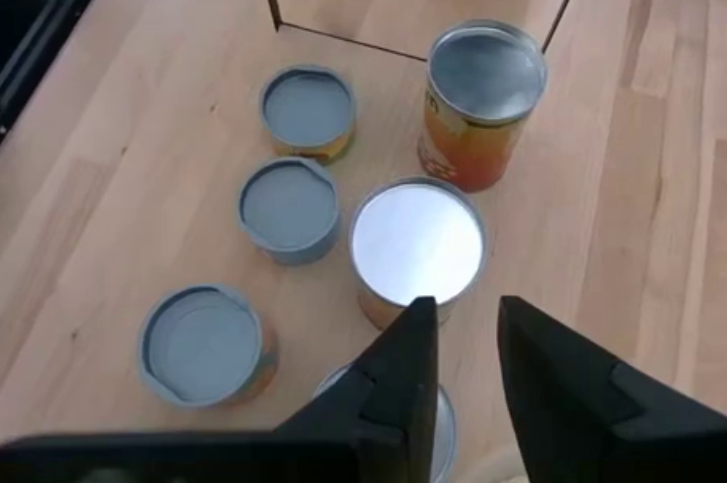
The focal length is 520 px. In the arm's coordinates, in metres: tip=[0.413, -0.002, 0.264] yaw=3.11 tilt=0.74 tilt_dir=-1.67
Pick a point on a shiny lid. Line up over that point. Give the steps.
Shiny lid: pixel (485, 61)
Where the gripper would land: (419, 405)
Error right in the image ~ 0.028 m
Error up in the image ~ 0.176 m
Image right, in the arm's axes = (cos(yaw), sin(yaw)) = (cos(3.11), sin(3.11)) = (-1.000, 0.032)
Image up, in the arm's axes = (-sin(yaw), cos(yaw)) = (-0.032, -1.000)
Move = error right * image right + error up * image up = 0.028 * (-1.000, 0.032) + 0.176 * (-0.032, -1.000) = (-0.034, -0.175) m
Goal = tip + move = (0.413, -0.002) + (-0.034, -0.175) = (0.379, -0.177) m
Length of the move = sqrt((-0.034)**2 + (-0.175)**2) = 0.178 m
Lined up before moving (within 0.02 m)? 0.178 >= 0.02, so no
